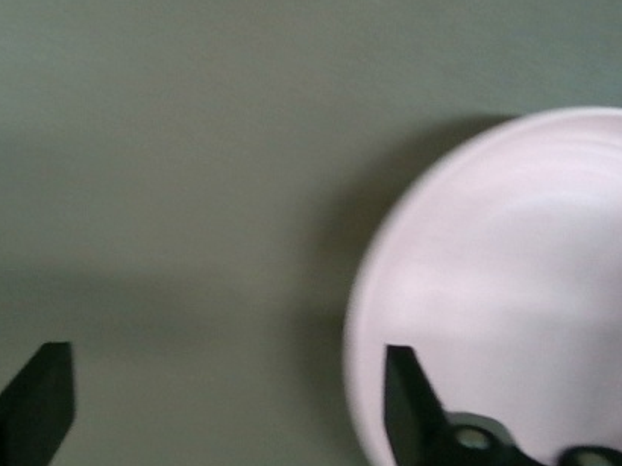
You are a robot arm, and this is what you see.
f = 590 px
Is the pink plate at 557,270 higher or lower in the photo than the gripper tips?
Higher.
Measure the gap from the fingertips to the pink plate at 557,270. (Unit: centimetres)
~17 cm.
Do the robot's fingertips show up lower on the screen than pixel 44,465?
No.
